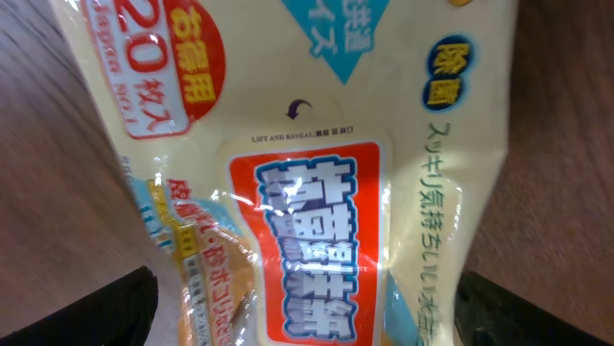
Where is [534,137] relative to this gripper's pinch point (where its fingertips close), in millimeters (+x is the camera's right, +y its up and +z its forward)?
(88, 48, 23)

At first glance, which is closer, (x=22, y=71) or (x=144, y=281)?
(x=144, y=281)

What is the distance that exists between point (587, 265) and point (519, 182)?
0.162 ft

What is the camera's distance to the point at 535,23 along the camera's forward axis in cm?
10.7

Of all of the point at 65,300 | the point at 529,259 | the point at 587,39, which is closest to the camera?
the point at 587,39

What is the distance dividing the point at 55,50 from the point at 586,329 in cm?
25.2

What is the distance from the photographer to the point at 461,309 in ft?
0.300

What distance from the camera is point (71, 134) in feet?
0.423

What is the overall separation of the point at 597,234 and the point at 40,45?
23.4 centimetres

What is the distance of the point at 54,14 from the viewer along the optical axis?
0.381 feet

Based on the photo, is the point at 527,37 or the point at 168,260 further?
the point at 168,260

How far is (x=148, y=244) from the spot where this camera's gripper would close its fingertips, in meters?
0.084

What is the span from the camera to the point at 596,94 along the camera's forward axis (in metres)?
0.112

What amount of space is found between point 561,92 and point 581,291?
87mm

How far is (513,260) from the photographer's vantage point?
0.131 m

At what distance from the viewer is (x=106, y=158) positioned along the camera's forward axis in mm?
131

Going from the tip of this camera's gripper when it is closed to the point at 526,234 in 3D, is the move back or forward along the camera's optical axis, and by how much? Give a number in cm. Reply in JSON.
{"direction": "forward", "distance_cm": 3.3}

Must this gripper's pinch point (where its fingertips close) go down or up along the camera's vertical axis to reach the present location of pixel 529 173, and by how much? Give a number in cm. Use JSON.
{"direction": "up", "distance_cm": 3.4}

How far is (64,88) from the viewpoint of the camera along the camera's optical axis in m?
0.124

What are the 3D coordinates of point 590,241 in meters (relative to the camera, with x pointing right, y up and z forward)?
(0.118, -0.029, 0.127)

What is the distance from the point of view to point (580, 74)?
111 millimetres

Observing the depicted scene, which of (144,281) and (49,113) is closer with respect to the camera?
(144,281)

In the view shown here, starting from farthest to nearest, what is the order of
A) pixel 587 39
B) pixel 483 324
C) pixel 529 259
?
pixel 529 259 > pixel 587 39 > pixel 483 324

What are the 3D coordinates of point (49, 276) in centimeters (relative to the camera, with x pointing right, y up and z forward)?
(-12.3, -5.0, 14.9)

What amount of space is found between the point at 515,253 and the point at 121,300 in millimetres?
145

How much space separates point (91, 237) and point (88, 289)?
0.095 ft

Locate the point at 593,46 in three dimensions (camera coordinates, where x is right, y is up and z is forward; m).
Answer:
(0.101, 0.044, 0.108)
